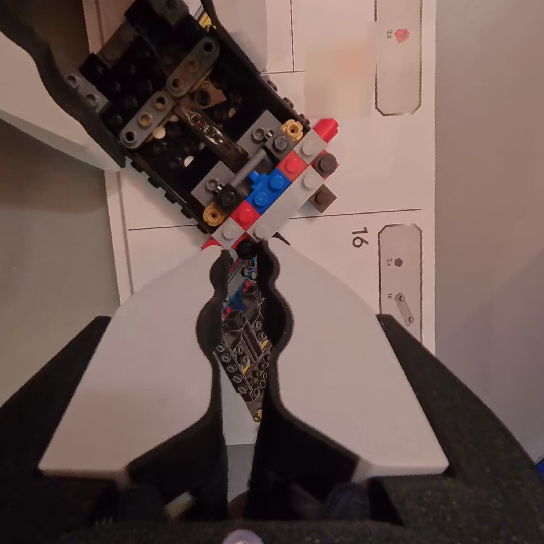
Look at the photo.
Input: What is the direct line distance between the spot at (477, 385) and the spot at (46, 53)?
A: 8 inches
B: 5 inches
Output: A: 8 inches
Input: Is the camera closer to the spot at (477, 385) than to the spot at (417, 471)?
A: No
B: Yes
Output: A: No
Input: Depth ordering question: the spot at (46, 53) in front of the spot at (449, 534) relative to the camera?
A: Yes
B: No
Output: B: No
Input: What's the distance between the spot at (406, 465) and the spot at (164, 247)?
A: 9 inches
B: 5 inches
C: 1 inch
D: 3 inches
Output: B: 5 inches
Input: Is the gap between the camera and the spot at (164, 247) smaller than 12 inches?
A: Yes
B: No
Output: A: Yes
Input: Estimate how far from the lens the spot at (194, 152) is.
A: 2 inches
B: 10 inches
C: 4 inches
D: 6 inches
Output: D: 6 inches
